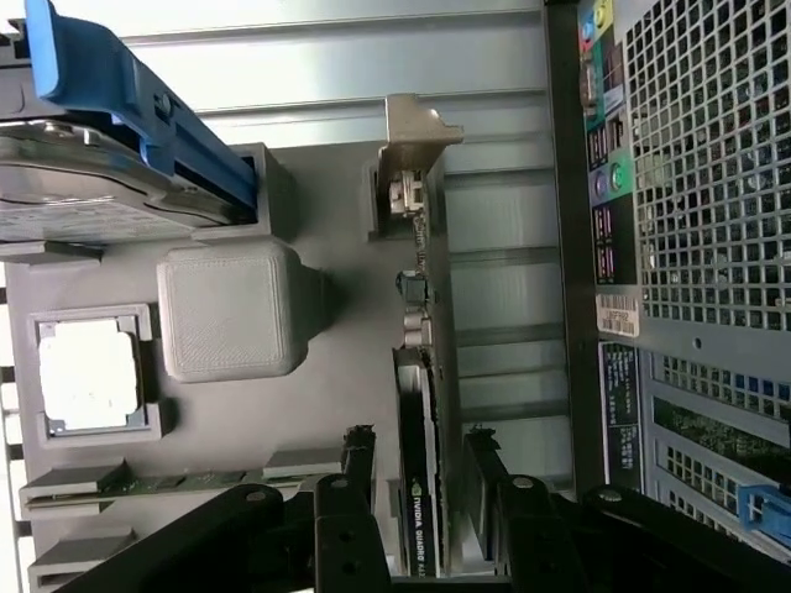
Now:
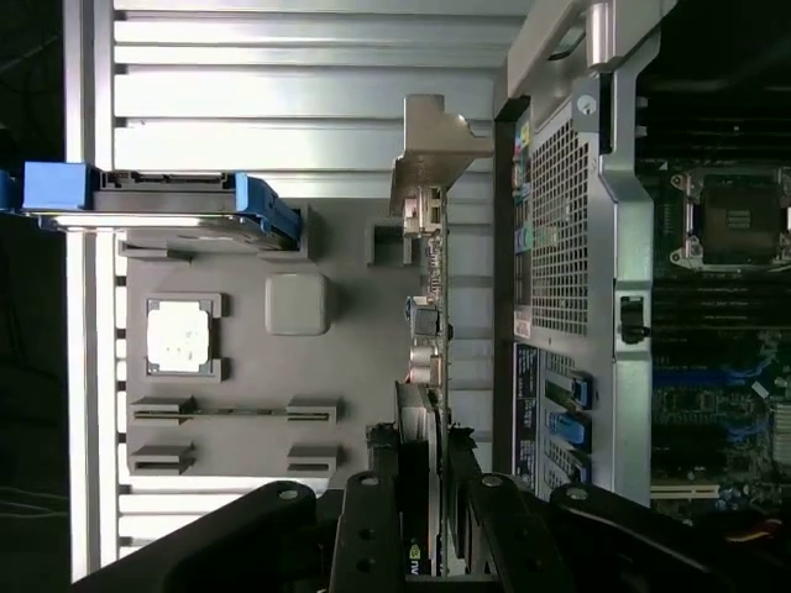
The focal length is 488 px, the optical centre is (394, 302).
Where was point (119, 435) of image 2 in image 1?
[19, 525]
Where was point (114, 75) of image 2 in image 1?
out of view
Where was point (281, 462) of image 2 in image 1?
hidden
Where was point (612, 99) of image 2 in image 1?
out of view
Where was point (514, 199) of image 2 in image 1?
[586, 123]
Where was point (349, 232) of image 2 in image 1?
[336, 197]
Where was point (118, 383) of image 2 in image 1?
[10, 448]
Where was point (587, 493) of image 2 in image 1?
on the gripper
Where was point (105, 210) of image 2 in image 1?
out of view
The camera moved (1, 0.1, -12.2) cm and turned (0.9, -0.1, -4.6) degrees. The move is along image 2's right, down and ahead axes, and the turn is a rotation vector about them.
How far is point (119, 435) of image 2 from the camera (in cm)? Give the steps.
Same point in image 1: (19, 525)
Lens distortion: small
Corrected for the turn = (19, 525) rotated by (-0.9, 0.1, 4.6) degrees = (1, 503)
Disparity in x = 1 - 119 = -118 px
Pixels from centre = 1 - 394 = -393 px
Depth = (focal length · move right - pixels from centre · move ahead) / disparity = (488 · 1 - (-393) · (-12.2)) / (-118) = (488 - 4794.6) / (-118) = -4306.6 / (-118) = 36.5 cm
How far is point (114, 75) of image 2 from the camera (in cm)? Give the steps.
Same point in image 1: out of view, so can't triangulate
Depth by eye ≈ 36.9 cm
